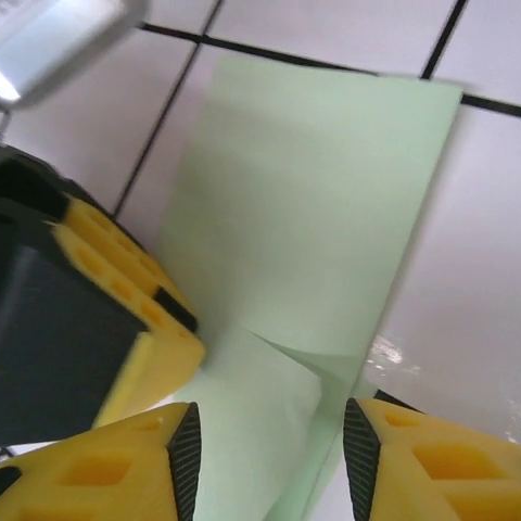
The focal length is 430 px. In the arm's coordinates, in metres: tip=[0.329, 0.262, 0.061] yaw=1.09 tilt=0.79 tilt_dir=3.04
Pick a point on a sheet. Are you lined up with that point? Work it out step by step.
Sheet: at (307, 217)
Spot straight below the gripper: (328, 407)
Offset right in the picture ~ -0.003 m
Offset up in the picture ~ 0.065 m
Picture right, in the arm's axes = (cos(yaw), sin(yaw)) = (cos(1.09), sin(1.09)) = (0.462, 0.887)
Picture up, in the arm's axes = (-sin(yaw), cos(yaw)) = (-0.887, 0.462)
Move = offset right * picture right + offset up * picture up = -0.003 * (0.462, 0.887) + 0.065 * (-0.887, 0.462) = (-0.059, 0.027) m
Goal = tip + move = (0.329, 0.262) + (-0.059, 0.027) = (0.270, 0.289) m
Length of the move = sqrt((-0.059)**2 + 0.027**2) = 0.065 m
Lined up (within 0.02 m)? 0.065 >= 0.02, so no
